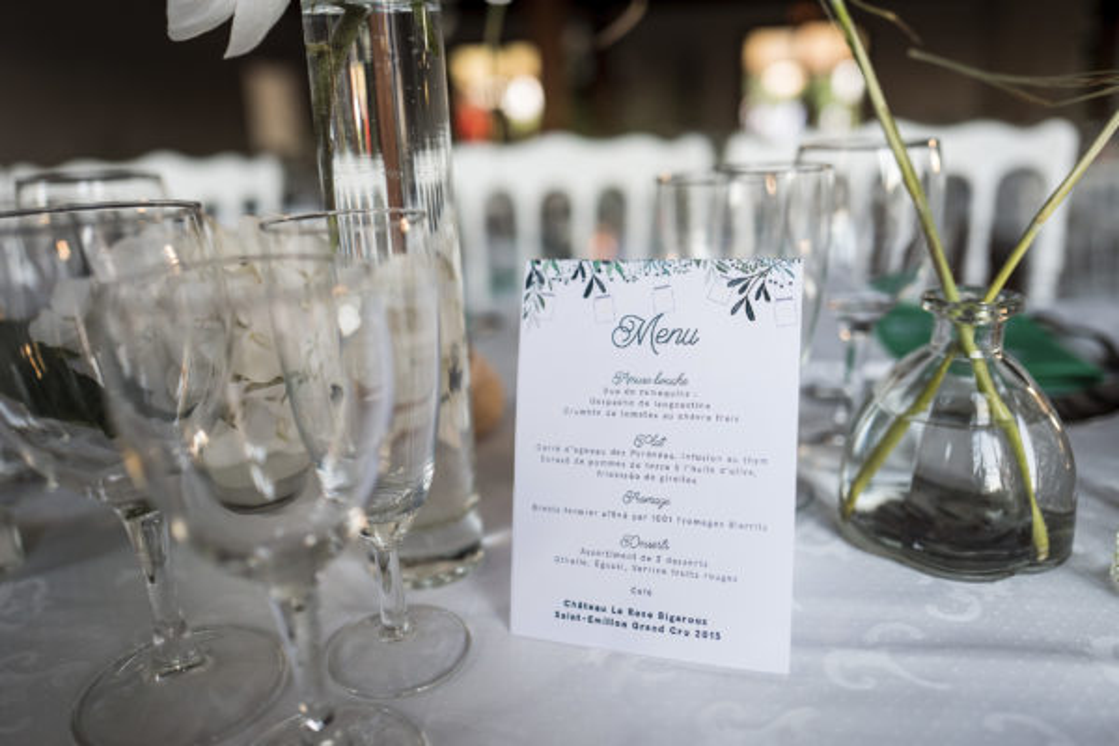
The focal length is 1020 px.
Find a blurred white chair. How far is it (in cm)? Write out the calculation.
Pixel: (567, 185)
Edge pixels: (459, 230), (713, 151)
Size in pixels = sqrt((713 - 459)^2 + (230 - 151)^2) = 266 px
Actual size: about 36.1 cm
Depth = focal length * actual size / size in pixels = 1020 * 36.1 / 266 = 138.4 cm
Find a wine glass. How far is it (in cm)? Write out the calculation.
Pixel: (403, 452)
Edge pixels: (381, 213), (403, 694)
Size in pixels = sqrt((403 - 381)^2 + (694 - 213)^2) = 482 px
Actual size: about 17.4 cm
Depth = focal length * actual size / size in pixels = 1020 * 17.4 / 482 = 36.8 cm
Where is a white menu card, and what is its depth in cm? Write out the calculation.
Pixel: (657, 459)
Edge pixels: (657, 262), (664, 657)
Size in pixels = sqrt((664 - 657)^2 + (657 - 262)^2) = 395 px
Actual size: about 14.5 cm
Depth = focal length * actual size / size in pixels = 1020 * 14.5 / 395 = 37.4 cm
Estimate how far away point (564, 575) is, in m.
0.387
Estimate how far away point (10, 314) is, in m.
0.342
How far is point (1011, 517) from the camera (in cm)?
39.7
